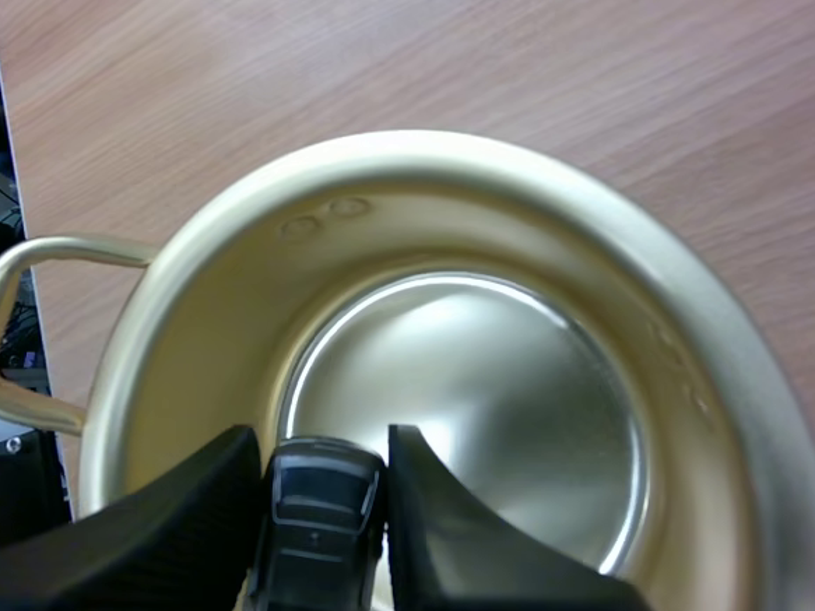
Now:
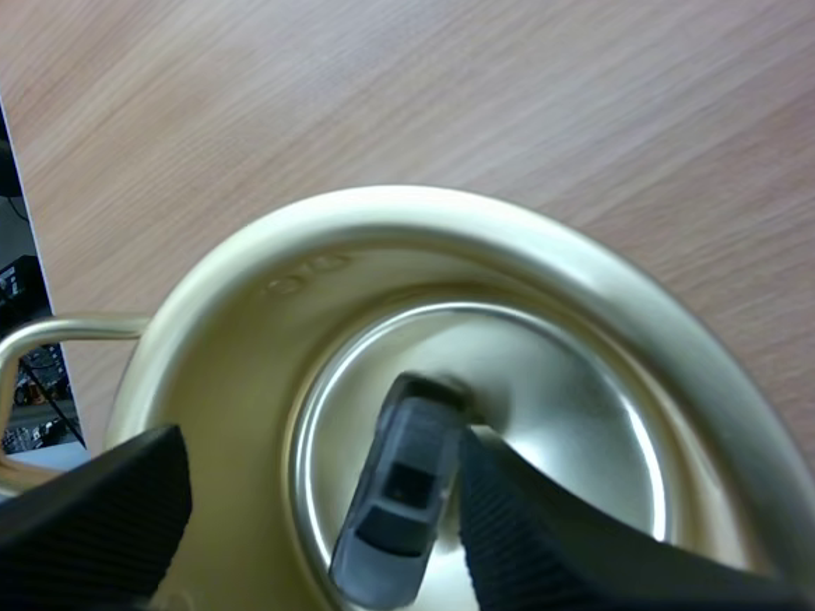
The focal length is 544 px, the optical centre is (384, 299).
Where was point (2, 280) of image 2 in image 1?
out of view
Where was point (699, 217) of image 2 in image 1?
[693, 208]
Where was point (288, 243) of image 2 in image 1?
[315, 182]
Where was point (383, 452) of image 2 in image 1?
moved
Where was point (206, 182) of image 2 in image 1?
[210, 137]
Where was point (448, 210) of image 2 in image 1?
[482, 156]
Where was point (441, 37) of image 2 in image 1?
[463, 18]
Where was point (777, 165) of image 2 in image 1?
[767, 166]
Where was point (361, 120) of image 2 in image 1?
[377, 91]
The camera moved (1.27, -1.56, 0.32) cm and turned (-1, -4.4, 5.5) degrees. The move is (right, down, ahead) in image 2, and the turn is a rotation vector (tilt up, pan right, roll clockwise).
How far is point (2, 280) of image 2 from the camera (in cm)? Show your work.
In image 1: out of view, so can't triangulate
Depth ≈ 97.2 cm
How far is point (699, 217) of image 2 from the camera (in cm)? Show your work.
In image 1: (693, 208)
Lens distortion: small
Without the rotation = (693, 208) rotated by (1, 4.4, -5.5) degrees = (741, 161)
Disparity in y = 161 − 217 = -56 px
Pixels from centre = 161 − 299 = -138 px
Depth = (focal length × move down − pixels from centre × move ahead) / disparity = (544 × (-1.56) − (-138) × 0.32) / (-56) = (-848.64 − (-44.16)) / (-56) = -804.48 / (-56) = 14.4 cm
